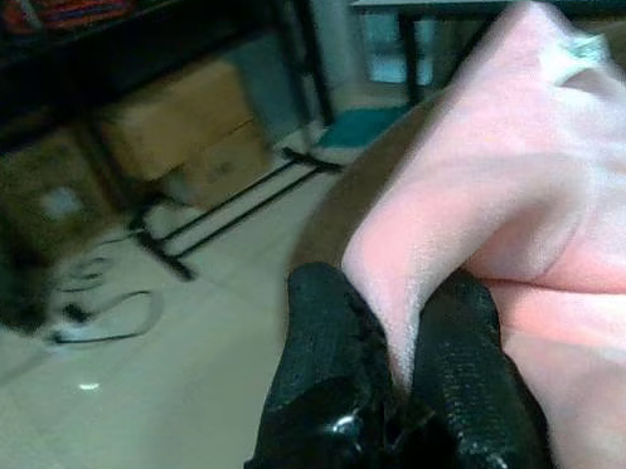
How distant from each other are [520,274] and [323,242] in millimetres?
417

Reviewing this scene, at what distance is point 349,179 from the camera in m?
0.535

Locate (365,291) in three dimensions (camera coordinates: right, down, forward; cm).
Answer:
(0.8, 0.8, 7.1)

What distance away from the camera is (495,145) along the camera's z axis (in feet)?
0.331

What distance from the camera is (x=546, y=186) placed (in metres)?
0.088

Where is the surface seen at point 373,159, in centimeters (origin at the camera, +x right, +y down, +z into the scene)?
(6.4, -7.8, 52.9)

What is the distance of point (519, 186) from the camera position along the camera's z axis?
0.086m

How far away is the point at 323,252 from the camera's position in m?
0.502

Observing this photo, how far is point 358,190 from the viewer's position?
514mm

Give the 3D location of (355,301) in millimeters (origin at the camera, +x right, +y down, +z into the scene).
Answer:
(6, 9, 68)

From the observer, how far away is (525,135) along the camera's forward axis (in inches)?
4.30

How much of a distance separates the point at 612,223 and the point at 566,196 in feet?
0.037

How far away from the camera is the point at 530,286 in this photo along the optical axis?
0.093 m

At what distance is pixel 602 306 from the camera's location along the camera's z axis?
0.282 feet

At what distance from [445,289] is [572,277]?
1.31 inches
